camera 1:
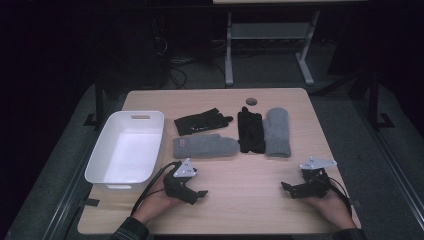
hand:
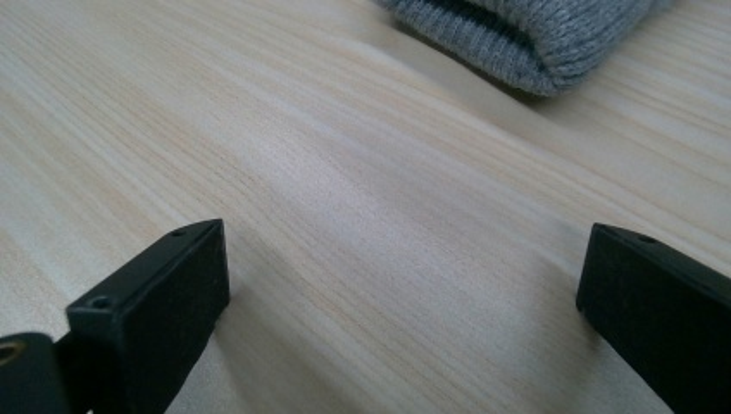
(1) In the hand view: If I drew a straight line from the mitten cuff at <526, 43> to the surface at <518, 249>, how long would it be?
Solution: 6.5 centimeters
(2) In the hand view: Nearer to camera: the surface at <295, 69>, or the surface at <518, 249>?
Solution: The surface at <518, 249>
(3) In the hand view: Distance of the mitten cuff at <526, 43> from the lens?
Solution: 11.8 centimeters
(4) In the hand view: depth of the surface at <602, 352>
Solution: 9.3 centimeters
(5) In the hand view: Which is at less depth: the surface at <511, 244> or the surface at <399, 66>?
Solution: The surface at <511, 244>
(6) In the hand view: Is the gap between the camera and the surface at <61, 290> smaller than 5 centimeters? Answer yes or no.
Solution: No
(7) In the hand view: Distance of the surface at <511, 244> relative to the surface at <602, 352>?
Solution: 3.4 centimeters
